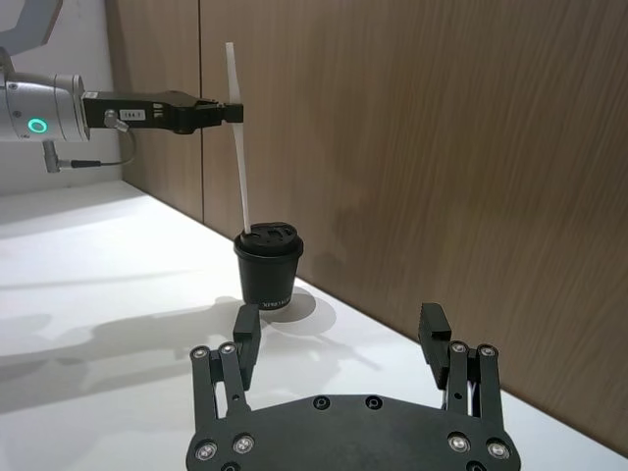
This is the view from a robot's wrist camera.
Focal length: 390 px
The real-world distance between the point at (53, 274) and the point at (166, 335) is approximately 23.0 cm.
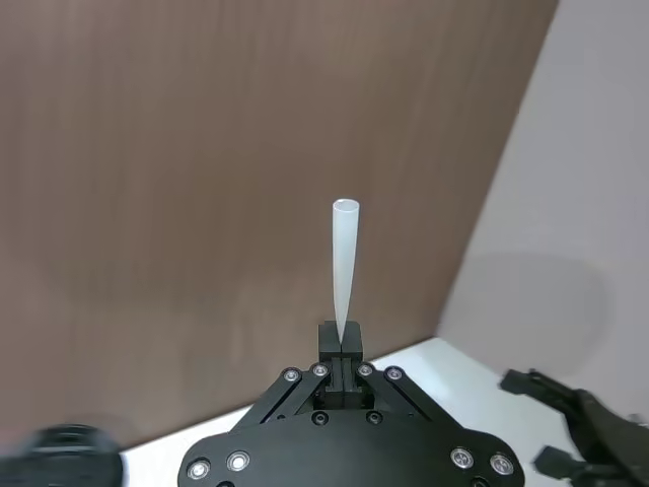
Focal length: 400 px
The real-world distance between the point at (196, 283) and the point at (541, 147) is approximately 58.2 cm.
